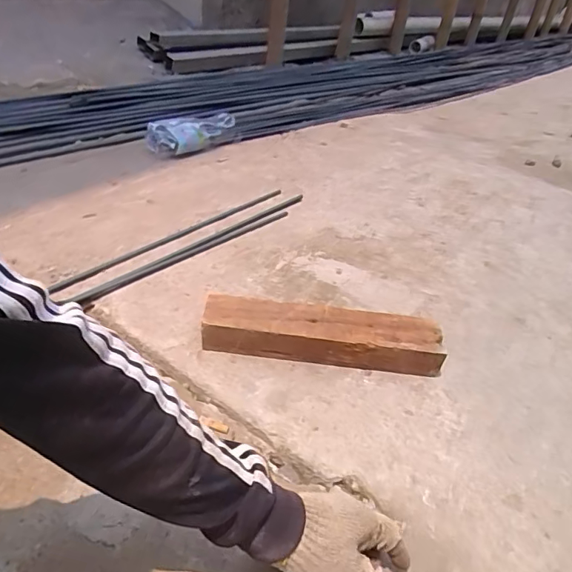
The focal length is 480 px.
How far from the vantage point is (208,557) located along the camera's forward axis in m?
0.480

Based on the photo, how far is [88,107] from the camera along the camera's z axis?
1.418 meters

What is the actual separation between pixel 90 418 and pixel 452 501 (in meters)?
0.427

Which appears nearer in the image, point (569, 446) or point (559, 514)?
point (559, 514)

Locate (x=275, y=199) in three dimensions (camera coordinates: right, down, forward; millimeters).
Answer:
(-23, -201, 1122)

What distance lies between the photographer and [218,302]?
70.5cm

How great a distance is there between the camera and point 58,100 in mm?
1454

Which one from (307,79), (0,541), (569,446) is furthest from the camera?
(307,79)

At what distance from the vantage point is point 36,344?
0.257 m

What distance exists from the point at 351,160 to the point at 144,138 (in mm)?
571

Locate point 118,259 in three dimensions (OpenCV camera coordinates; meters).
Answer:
(-0.298, -0.047, 0.861)

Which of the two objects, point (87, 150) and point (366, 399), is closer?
point (366, 399)

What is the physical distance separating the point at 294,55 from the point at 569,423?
2.551m

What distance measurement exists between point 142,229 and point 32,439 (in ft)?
2.292

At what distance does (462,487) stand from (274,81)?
2020 millimetres

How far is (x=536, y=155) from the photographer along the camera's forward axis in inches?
65.08

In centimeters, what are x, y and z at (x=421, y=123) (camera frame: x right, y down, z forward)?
(52.9, -63.2, 187.5)

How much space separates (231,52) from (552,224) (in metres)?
1.851

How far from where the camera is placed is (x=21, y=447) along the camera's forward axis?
556mm

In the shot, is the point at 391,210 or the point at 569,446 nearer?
the point at 569,446

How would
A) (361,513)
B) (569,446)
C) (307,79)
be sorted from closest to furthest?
1. (361,513)
2. (569,446)
3. (307,79)

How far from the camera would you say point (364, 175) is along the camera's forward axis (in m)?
1.289

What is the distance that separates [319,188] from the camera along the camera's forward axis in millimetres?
1206
